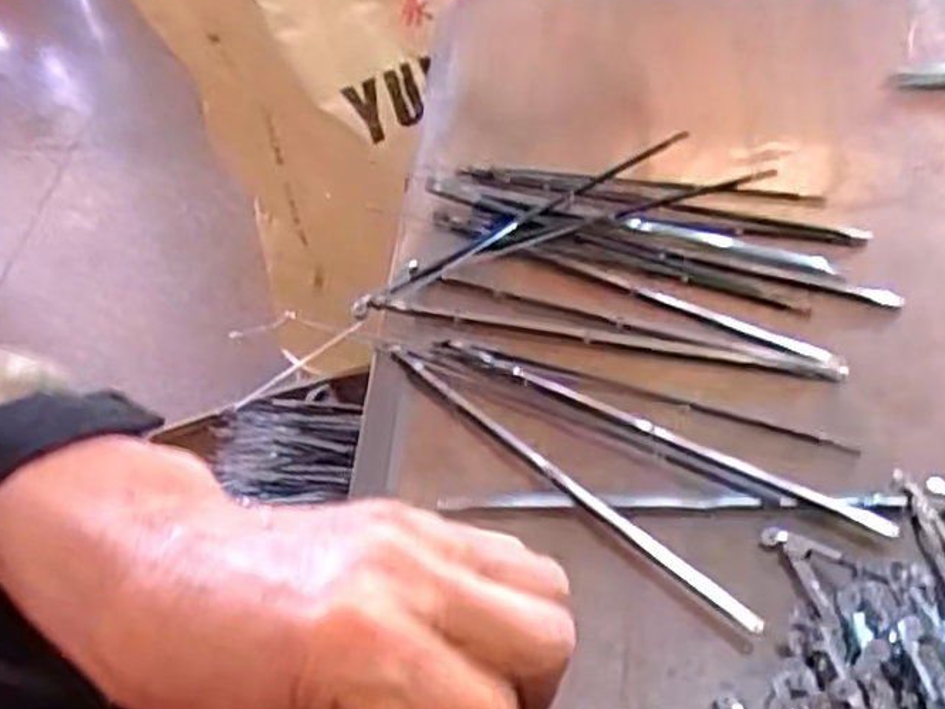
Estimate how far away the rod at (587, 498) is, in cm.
33.3
